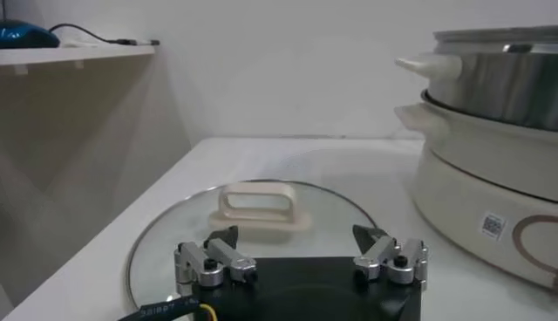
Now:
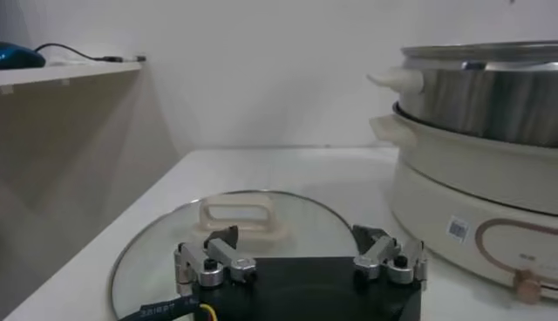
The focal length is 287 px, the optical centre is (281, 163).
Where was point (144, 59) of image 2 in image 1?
[158, 43]
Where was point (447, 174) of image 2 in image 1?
[483, 167]
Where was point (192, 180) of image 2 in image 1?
[206, 167]
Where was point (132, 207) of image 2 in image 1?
[146, 193]
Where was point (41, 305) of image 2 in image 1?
[58, 290]
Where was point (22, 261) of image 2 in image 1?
[35, 244]
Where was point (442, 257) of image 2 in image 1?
[471, 254]
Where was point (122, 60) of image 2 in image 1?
[136, 43]
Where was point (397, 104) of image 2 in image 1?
[426, 91]
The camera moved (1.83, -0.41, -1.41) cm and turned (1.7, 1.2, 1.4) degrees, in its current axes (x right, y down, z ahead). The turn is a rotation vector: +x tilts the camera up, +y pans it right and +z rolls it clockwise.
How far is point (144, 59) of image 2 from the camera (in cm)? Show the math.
In image 1: (158, 43)
Lens distortion: small
Without the rotation = (158, 43) rotated by (-1.7, -1.2, -1.4) degrees = (150, 55)
Parallax in x = 150 - 144 = 6 px, too small to triangulate
Estimated depth: about 64.5 cm
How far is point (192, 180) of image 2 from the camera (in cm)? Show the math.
In image 1: (206, 167)
Lens distortion: small
Without the rotation = (206, 167) rotated by (-1.7, -1.2, -1.4) degrees = (200, 177)
Parallax in x = 200 - 192 = 8 px, too small to triangulate
Estimated depth: about 54.6 cm
